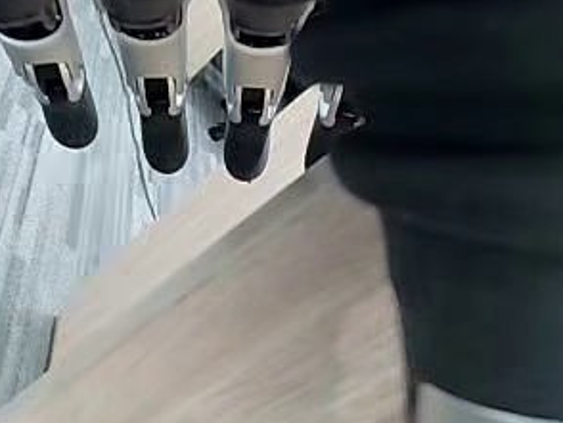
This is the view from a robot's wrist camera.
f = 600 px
what depth is point x=337, y=236 at
Reply in plain English.
The estimated depth of point x=337, y=236 from the camera is 9.3 centimeters.

How far does the camera sit from point x=267, y=326? Reply in plain English.
In this image, the depth of point x=267, y=326 is roughly 9.9 centimeters.

What is the direct line distance between point x=295, y=18 and point x=397, y=85? Reply in plain English.
Measured point to point, point x=295, y=18 and point x=397, y=85 are 8.6 centimeters apart.

Is point x=397, y=85 farther from the camera than point x=295, y=18, or is it the other way around? Reply in plain English.
Seen from the camera, of point x=397, y=85 and point x=295, y=18 the further one is point x=295, y=18.

